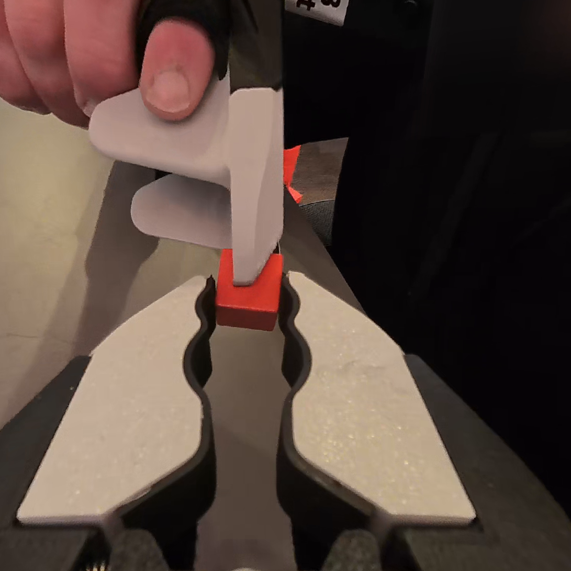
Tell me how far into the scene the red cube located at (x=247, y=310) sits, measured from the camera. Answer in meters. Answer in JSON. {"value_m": 0.128}
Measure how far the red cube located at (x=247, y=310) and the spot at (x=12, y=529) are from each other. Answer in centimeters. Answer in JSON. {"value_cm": 8.3}
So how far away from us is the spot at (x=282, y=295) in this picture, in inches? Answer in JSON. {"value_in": 4.8}
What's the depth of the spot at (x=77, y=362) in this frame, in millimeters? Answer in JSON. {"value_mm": 86}
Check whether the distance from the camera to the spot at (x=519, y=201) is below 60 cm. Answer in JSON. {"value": true}
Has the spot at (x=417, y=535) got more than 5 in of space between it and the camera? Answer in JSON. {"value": false}
